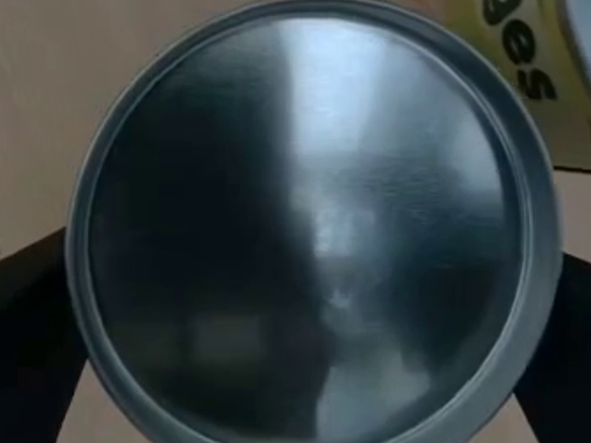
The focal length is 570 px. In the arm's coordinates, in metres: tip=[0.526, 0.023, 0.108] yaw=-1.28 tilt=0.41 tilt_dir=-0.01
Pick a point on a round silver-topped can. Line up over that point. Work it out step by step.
Round silver-topped can: at (316, 230)
Spot straight below the gripper: (300, 252)
Offset right in the image ≈ -0.005 m (as if seen from straight overhead; perspective puts the point's pixel right of the landing spot)
Offset up in the image ≈ 0.008 m
Image right, in the arm's axes = (cos(yaw), sin(yaw)) = (cos(-1.28), sin(-1.28)) = (0.287, -0.958)
Image up, in the arm's axes = (-sin(yaw), cos(yaw)) = (0.958, 0.287)
Move = offset right · image right + offset up · image up = -0.005 · (0.287, -0.958) + 0.008 · (0.958, 0.287) = (0.006, 0.007) m
New position = tip + move = (0.526, 0.023) + (0.006, 0.007) = (0.532, 0.030) m
Length of the move = √(0.006² + 0.007²) = 0.009 m
Lined up before moving (within 0.02 m)? 0.009 < 0.02, so yes
